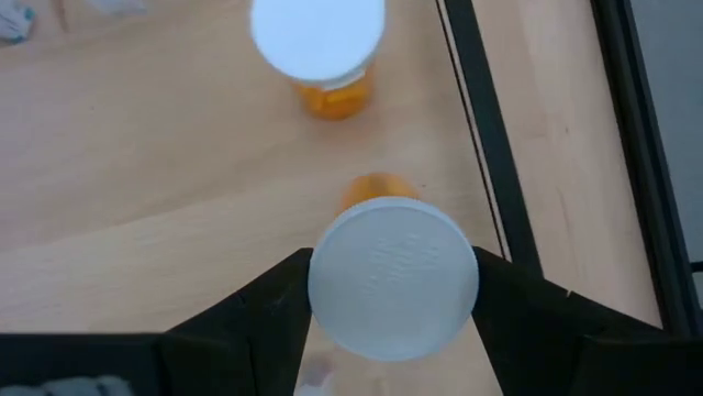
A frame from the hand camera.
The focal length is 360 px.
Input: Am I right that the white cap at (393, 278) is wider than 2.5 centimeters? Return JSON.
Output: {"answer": true}
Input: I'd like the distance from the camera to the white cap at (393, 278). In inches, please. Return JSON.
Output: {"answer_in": 3}
